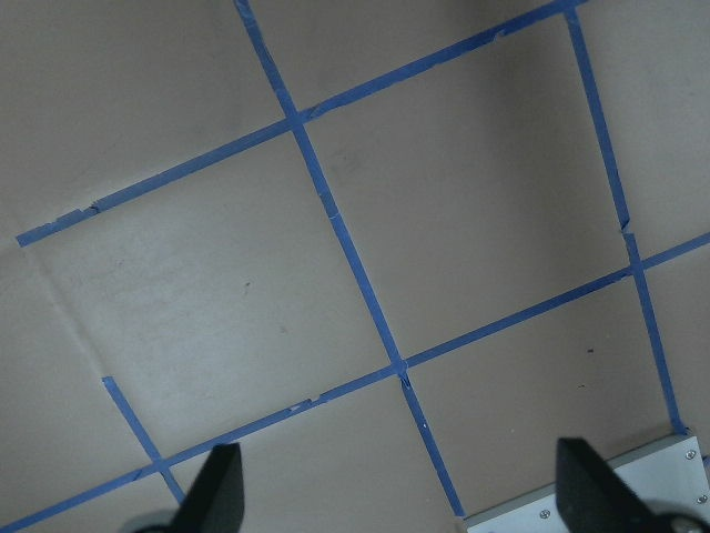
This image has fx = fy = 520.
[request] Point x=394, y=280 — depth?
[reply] I'd say 46.1 cm.
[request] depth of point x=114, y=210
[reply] Roughly 42.6 cm from the viewpoint.
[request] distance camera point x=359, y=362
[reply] About 47.9 cm from the camera.
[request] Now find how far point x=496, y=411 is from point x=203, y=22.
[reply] Roughly 42.9 cm.
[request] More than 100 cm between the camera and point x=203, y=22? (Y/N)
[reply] N
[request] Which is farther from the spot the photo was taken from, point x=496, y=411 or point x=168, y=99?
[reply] Looks like point x=496, y=411.
